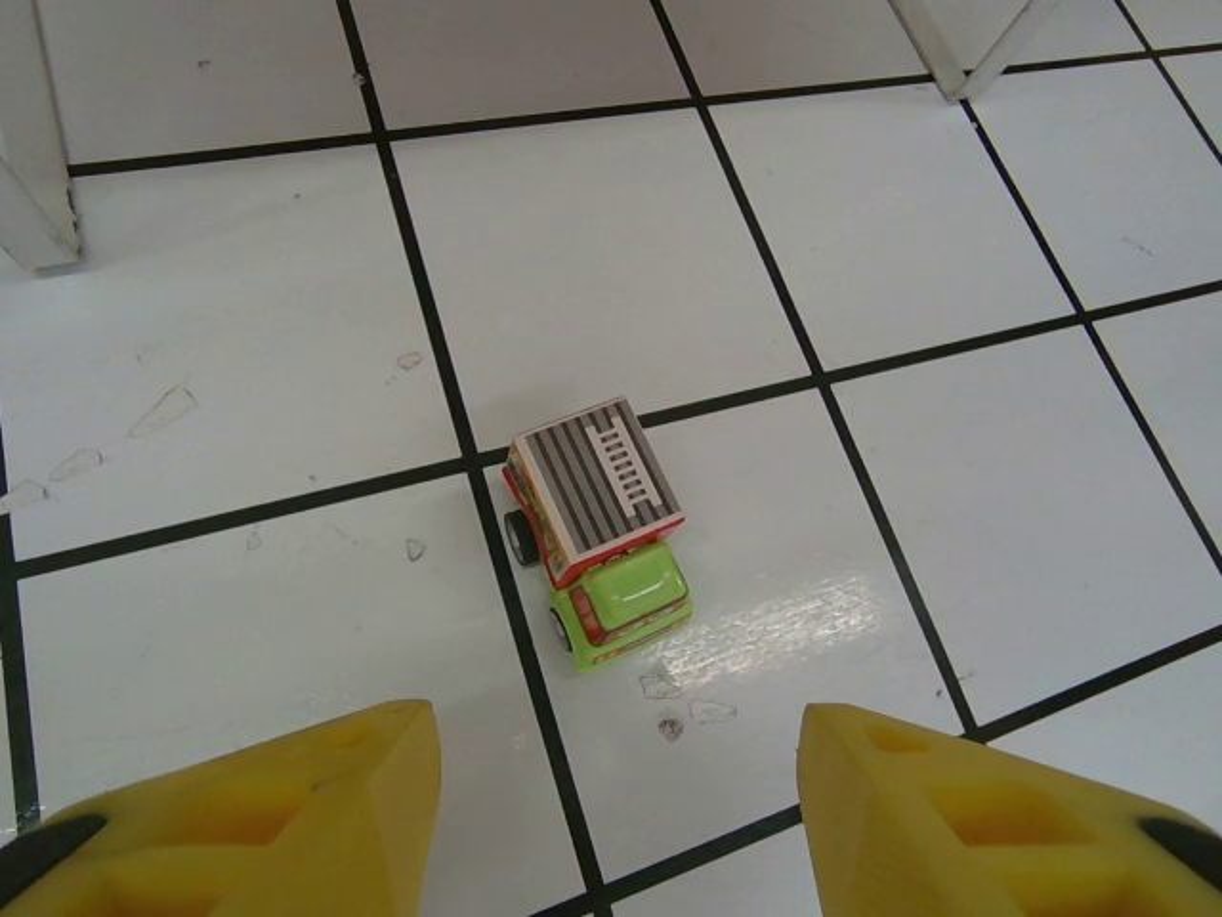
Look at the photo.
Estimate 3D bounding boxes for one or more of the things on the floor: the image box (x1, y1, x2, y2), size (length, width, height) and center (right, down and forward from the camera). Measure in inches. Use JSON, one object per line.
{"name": "green toy truck", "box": [504, 399, 691, 671], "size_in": [1.8, 1.1, 1.4], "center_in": [-0.2, 0.8, 6.5]}

